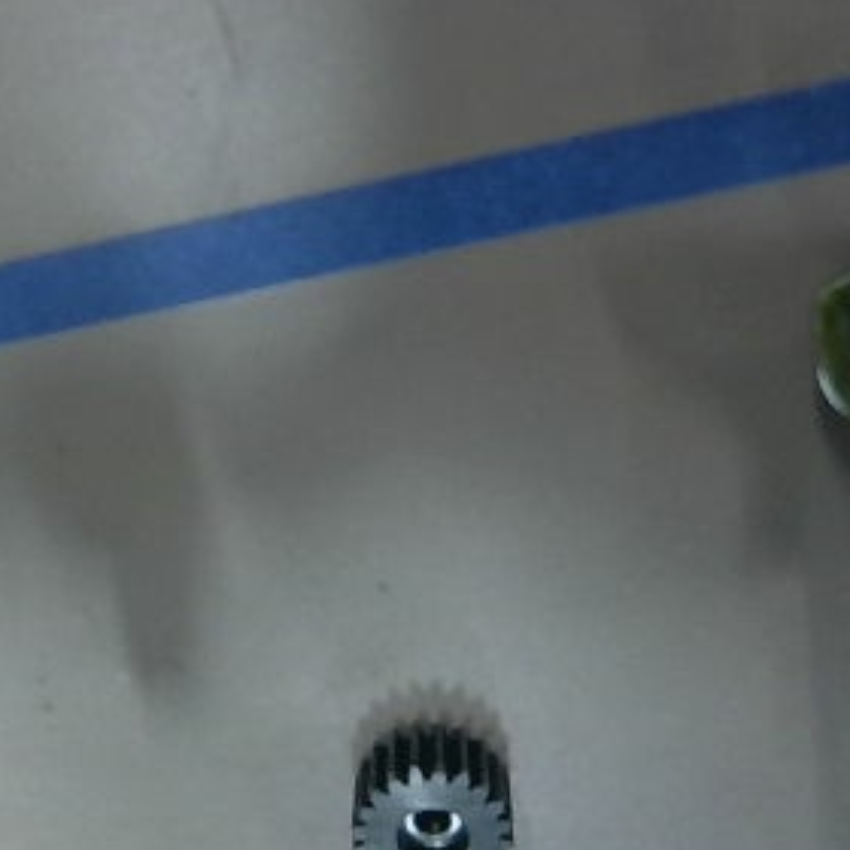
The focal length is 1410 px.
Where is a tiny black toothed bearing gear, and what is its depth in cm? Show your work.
Position in the image: (429, 805)
Edges: (356, 812), (511, 812)
Span in the image = 511 − 356 = 155 px
Real span ≈ 2.0 cm
Distance from the camera = focal length × real span / span in the image = 1410 × 2.0 / 155 = 18.2 cm
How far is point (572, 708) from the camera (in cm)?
19.1
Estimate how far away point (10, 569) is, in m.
0.19
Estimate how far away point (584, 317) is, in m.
0.17
